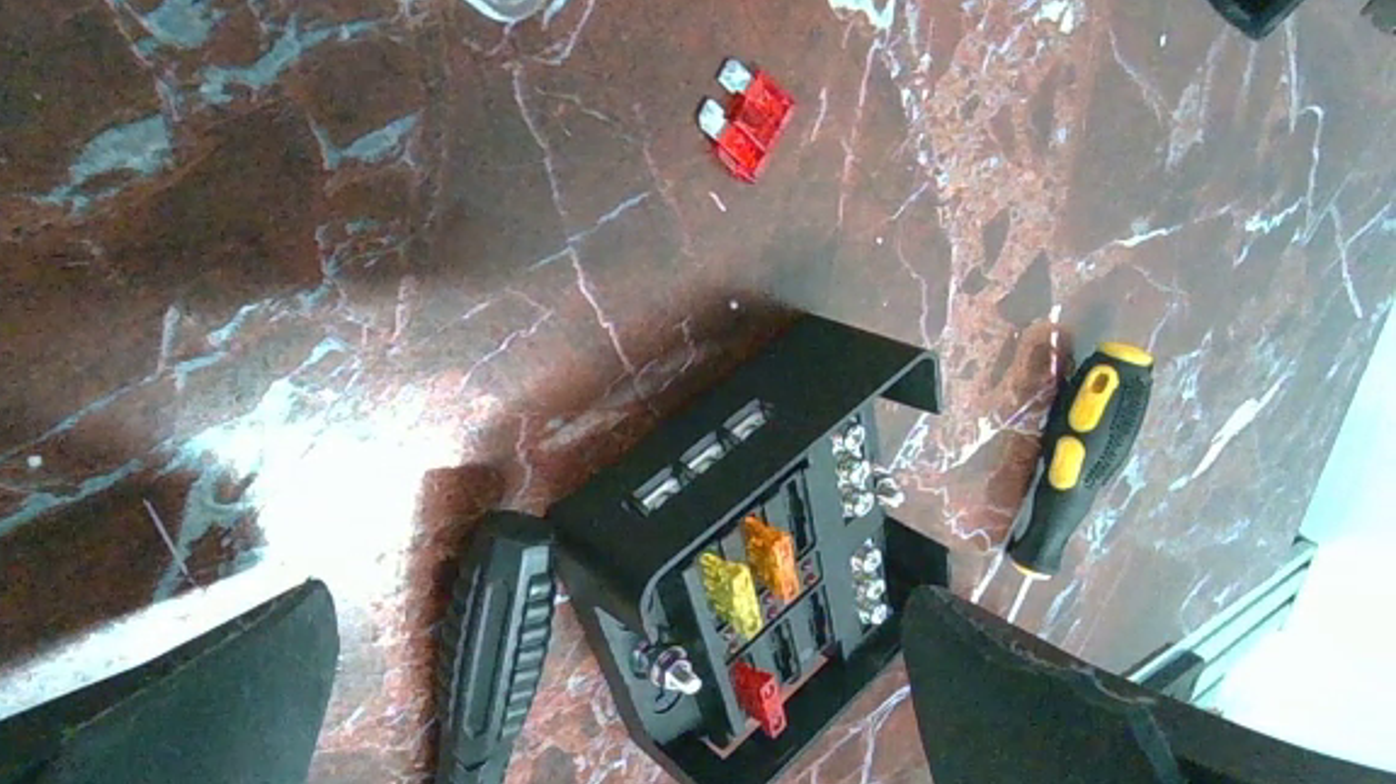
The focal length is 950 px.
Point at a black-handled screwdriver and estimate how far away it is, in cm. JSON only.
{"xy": [503, 598], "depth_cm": 17.2}
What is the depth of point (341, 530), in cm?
16.4
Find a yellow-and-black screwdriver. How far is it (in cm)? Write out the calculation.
Pixel: (1096, 416)
Endpoints: (1030, 573), (1127, 346)
Size in the image = √((1127 − 1030)² + (573 − 346)²) = 247 px
Real size ≈ 8.3 cm
Depth = focal length × real size / size in the image = 950 × 8.3 / 247 = 31.9 cm
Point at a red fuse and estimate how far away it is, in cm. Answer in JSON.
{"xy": [756, 685], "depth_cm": 20.9}
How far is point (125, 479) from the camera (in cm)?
13.8
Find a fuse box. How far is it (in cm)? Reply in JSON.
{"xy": [741, 569], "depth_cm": 18.6}
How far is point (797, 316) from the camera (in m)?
0.219
